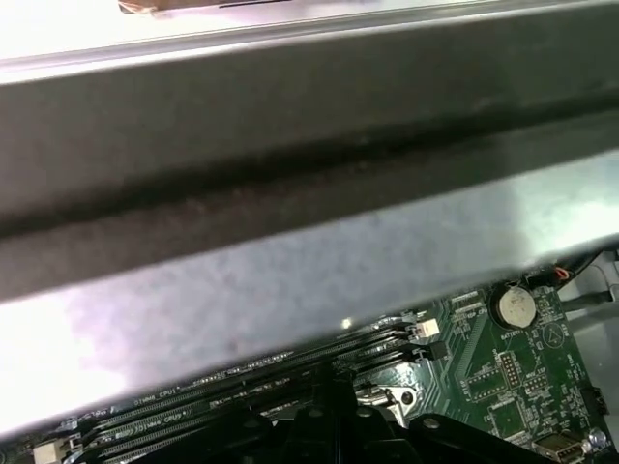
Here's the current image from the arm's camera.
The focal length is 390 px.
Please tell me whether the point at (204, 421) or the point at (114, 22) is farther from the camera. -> the point at (114, 22)
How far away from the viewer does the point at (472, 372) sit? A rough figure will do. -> roughly 18 cm
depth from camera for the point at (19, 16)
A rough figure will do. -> roughly 19 cm
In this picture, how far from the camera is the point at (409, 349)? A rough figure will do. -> roughly 17 cm
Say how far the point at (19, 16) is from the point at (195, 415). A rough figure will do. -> roughly 21 cm
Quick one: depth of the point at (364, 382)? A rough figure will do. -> roughly 17 cm
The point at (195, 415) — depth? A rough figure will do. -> roughly 16 cm
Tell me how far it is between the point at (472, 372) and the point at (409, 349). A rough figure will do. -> roughly 4 cm
